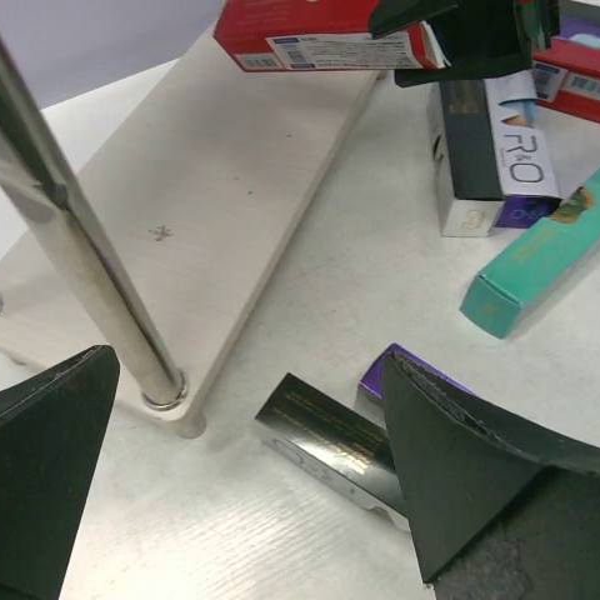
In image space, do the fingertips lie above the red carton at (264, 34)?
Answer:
No.
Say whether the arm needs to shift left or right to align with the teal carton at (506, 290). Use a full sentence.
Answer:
Relative to my fingers, the teal carton at (506, 290) is on my right.
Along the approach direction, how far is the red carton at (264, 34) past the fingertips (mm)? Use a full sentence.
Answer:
The remaining forward travel before the fingers are even with the red carton at (264, 34) is 312 millimeters.
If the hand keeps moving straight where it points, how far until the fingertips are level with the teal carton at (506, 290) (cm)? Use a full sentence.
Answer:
Counting only the direction the gripper points, the teal carton at (506, 290) is ahead of the jaw tips by 14.6 centimeters.
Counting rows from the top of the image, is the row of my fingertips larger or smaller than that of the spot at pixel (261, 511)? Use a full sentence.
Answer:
The row number is smaller for the fingertips.
